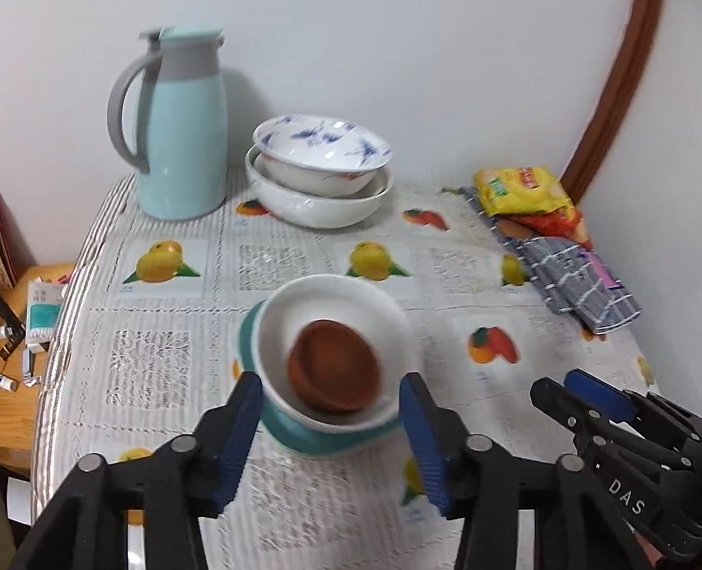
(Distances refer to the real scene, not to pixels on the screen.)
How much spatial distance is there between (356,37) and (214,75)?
9.23 inches

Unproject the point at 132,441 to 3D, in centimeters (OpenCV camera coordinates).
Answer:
(-16.9, 12.2, 19.6)

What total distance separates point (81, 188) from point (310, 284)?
0.481 metres

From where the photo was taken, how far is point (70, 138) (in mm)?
341

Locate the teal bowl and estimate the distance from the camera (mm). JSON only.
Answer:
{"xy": [314, 438], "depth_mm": 205}

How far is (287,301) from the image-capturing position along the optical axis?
23.9 cm

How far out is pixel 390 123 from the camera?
20.35 inches

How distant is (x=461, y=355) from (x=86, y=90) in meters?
0.626

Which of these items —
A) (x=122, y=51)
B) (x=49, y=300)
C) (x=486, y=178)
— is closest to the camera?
(x=122, y=51)

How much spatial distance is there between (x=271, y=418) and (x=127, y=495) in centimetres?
16.0

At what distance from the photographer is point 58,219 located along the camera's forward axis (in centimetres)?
41.9

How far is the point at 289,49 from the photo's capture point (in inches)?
15.07

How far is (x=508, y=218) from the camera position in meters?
0.582

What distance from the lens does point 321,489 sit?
21.8 centimetres

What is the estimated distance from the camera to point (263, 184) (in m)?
0.358

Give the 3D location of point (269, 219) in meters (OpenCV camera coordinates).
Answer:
(-0.105, -0.087, 0.417)

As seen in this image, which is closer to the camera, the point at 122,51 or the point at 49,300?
the point at 122,51

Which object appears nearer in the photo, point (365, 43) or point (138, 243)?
point (138, 243)
